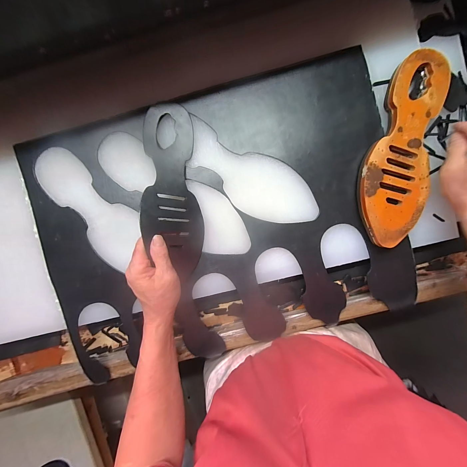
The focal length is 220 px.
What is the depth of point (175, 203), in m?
0.330
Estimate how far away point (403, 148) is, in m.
0.334
